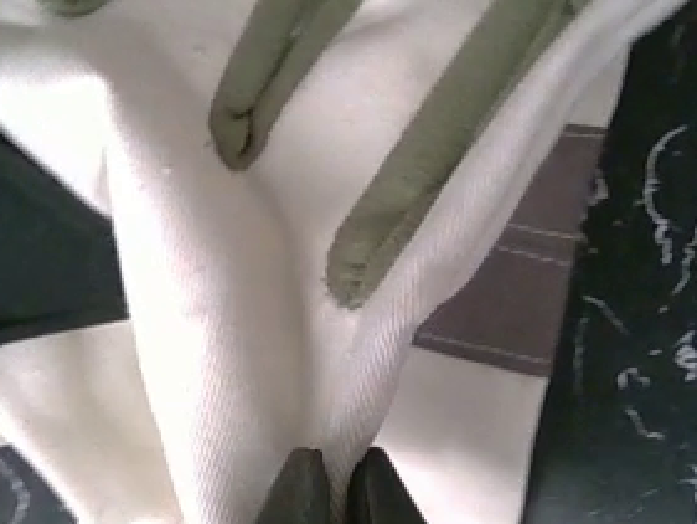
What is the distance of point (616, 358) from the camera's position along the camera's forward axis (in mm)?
292

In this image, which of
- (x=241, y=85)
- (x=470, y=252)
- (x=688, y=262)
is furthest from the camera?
(x=688, y=262)

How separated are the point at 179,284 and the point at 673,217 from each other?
0.187 m

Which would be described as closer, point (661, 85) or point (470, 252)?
point (470, 252)

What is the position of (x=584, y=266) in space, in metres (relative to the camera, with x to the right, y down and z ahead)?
(0.072, 0.002, 0.297)

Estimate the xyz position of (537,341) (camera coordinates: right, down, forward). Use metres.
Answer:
(0.056, 0.024, 0.289)

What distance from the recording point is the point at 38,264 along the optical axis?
0.163 meters

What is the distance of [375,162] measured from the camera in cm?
16.2

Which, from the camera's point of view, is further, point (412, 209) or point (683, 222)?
point (683, 222)

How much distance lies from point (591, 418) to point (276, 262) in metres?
0.168

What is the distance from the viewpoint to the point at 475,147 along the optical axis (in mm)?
149

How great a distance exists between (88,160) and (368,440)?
61 mm

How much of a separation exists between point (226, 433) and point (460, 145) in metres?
0.059

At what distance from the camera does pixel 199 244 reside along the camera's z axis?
14.9cm

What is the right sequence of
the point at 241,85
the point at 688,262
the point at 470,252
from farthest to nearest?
1. the point at 688,262
2. the point at 241,85
3. the point at 470,252

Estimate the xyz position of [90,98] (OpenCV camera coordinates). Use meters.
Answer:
(-0.039, -0.024, 0.149)

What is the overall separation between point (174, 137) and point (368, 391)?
0.163 ft

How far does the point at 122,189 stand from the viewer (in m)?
0.150

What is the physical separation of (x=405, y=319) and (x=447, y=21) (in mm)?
54

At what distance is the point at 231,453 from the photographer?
5.86 inches

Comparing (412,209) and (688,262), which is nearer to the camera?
(412,209)

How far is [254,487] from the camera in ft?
0.490

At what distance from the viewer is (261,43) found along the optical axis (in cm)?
17.1
